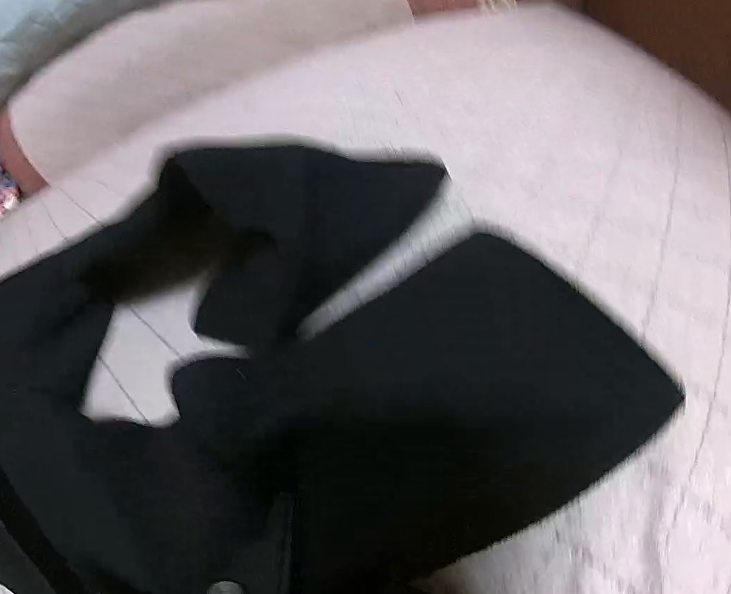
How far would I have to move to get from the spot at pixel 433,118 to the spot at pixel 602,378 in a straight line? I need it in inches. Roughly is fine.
Close to 8 inches.
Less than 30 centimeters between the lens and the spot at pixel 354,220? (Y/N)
Y
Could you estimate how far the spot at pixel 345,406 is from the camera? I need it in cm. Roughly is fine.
The camera is 14 centimeters from the spot at pixel 345,406.
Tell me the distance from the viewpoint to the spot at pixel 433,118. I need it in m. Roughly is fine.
That's 0.25 meters.
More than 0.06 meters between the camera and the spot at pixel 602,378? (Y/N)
Y
